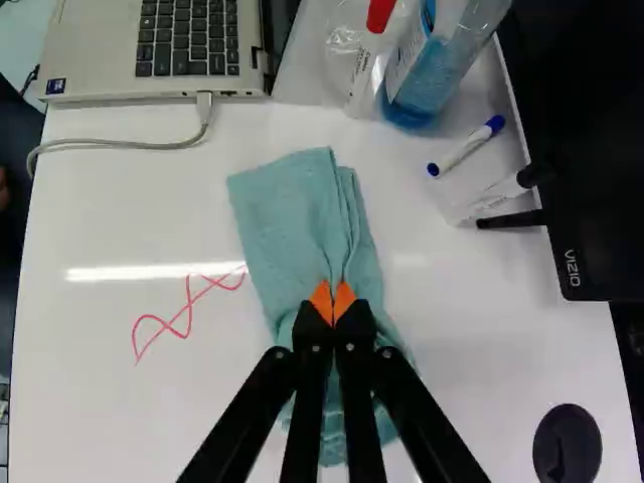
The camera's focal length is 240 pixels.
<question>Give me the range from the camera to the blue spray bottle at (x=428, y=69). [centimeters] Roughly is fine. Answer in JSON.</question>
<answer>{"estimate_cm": 21}</answer>
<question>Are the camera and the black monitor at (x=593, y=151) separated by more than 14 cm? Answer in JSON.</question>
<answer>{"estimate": true}</answer>
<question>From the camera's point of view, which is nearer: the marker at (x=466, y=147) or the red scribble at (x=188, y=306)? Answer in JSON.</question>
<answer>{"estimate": "red scribble"}</answer>
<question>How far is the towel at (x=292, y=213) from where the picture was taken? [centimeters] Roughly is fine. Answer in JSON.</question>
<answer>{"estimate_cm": 20}</answer>
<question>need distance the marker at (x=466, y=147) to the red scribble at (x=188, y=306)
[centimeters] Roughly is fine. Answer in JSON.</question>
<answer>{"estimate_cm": 33}</answer>
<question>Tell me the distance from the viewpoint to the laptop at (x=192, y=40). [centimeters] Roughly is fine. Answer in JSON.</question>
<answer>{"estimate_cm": 25}</answer>
